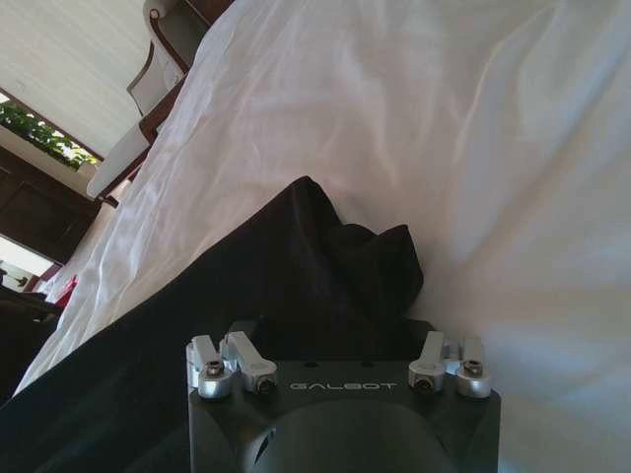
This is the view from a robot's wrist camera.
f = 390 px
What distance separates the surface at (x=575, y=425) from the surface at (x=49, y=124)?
4.784 meters

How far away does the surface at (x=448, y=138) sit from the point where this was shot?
0.237 meters

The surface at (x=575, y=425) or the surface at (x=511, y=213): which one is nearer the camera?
the surface at (x=575, y=425)

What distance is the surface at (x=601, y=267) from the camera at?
0.146 meters

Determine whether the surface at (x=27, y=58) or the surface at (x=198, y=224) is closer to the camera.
the surface at (x=198, y=224)

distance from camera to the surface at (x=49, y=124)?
3.866 meters

